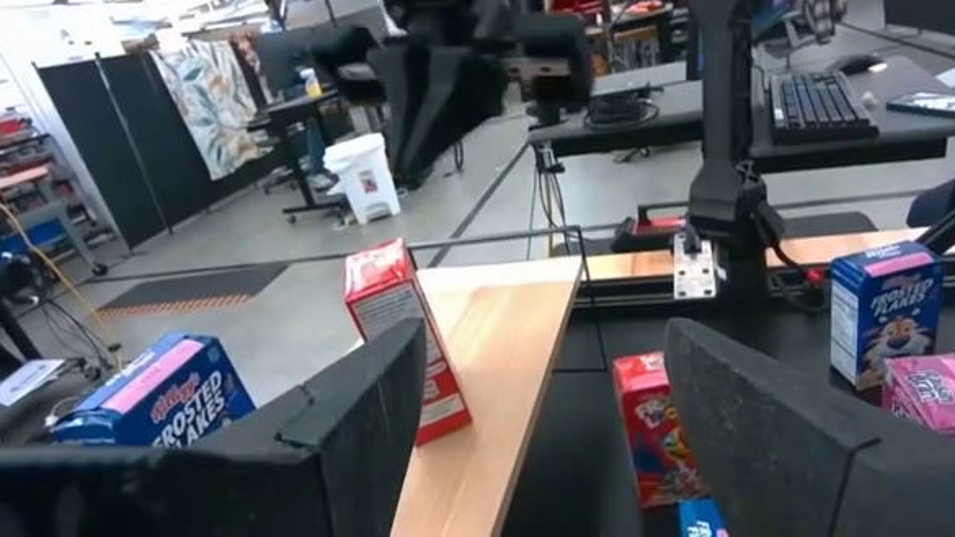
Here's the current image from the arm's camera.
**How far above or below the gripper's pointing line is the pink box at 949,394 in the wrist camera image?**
down: 5.3 inches

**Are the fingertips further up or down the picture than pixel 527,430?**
up

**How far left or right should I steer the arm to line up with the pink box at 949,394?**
right: 10.2 inches

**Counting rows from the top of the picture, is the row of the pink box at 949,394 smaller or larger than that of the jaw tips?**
larger

